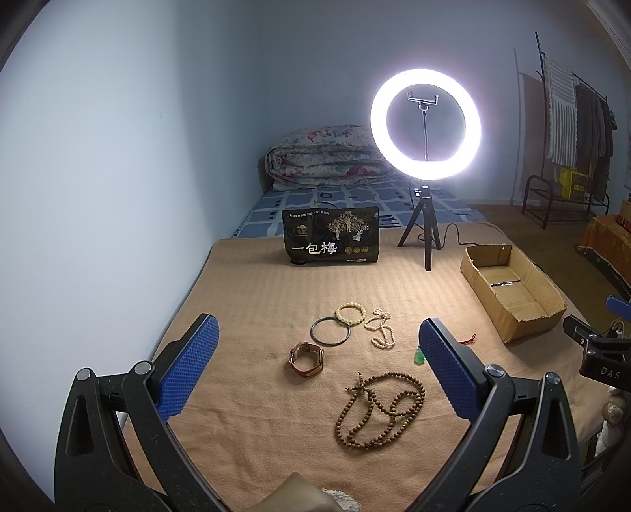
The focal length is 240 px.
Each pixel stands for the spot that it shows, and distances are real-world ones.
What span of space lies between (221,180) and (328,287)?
551 millimetres

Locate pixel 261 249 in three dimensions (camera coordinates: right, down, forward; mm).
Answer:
(-163, 3, 713)

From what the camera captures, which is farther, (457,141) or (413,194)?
(413,194)

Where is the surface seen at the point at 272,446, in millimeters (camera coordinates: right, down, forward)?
(-58, 265, 240)

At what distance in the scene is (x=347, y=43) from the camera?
1.24 metres

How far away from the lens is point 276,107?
1.50 m

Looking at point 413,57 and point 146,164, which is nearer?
point 146,164

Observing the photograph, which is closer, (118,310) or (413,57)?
(118,310)

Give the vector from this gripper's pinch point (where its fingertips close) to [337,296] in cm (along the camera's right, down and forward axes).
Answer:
(4.5, 6.8, 37.9)

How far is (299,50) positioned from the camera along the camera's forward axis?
1.29 meters

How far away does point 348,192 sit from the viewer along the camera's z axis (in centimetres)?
119.8

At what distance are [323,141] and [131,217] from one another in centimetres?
103.4

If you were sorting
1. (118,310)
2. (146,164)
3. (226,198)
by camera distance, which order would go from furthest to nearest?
(226,198)
(146,164)
(118,310)

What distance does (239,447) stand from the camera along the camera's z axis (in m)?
0.23

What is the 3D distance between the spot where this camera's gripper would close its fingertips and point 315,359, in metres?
0.28

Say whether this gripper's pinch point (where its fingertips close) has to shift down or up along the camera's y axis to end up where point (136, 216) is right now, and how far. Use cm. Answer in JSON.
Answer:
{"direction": "up", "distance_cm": 9.8}

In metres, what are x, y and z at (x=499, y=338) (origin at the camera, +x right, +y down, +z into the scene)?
(0.343, 0.169, 0.335)

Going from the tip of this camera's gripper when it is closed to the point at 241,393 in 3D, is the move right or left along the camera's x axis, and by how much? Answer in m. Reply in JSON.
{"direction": "left", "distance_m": 0.116}

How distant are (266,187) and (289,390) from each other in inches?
49.08

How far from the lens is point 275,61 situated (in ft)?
4.37

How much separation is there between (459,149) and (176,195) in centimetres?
69.0

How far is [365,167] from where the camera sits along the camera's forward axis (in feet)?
4.16

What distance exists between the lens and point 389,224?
0.83 metres

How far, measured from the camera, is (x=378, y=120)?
0.46 m

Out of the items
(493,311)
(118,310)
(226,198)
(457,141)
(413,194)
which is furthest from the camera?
(413,194)

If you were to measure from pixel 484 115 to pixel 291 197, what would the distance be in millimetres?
1772

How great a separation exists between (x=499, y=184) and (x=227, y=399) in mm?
2462
